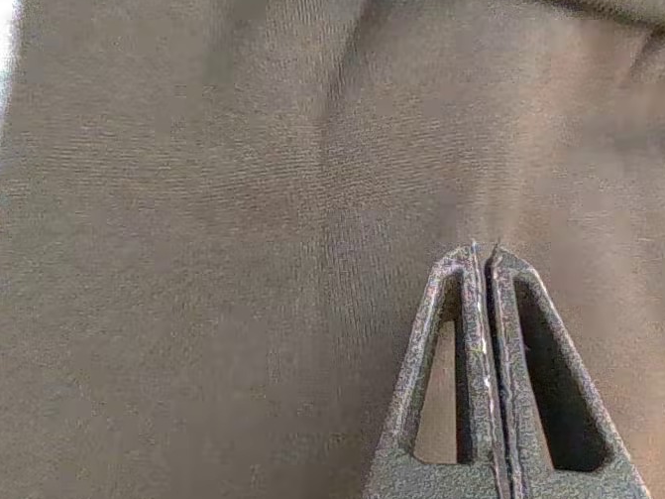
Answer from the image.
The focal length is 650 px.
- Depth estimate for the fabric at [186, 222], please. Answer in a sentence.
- I'd say 18.5 cm.
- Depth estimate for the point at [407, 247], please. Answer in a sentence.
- I'd say 18.4 cm.
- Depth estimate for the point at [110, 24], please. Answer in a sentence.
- I'd say 18.8 cm.
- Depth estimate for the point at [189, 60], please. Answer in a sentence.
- I'd say 19.0 cm.
